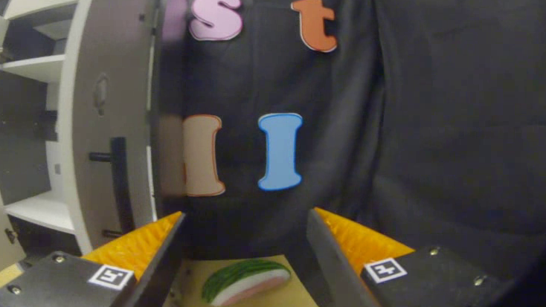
Relative to the camera, the surface at (285, 267) sits at a depth of 739 millimeters.
In this image, the depth of the surface at (108, 249) is roughly 90 millimeters.
The estimated depth of the surface at (201, 194) from the camera is 858 millimeters.
Of the surface at (143, 21) and the surface at (181, 153), the one sitting further away is the surface at (181, 153).
How much farther the surface at (367, 172) is than the surface at (244, 142) from the camera: 139 millimeters.
